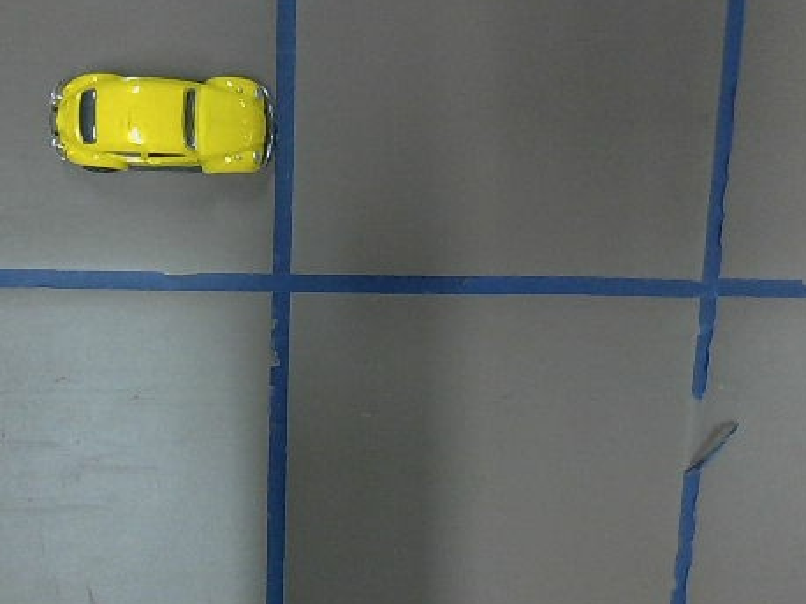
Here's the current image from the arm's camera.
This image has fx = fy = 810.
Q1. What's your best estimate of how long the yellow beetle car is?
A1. 11.4 cm

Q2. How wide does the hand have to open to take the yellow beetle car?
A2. 4.4 cm

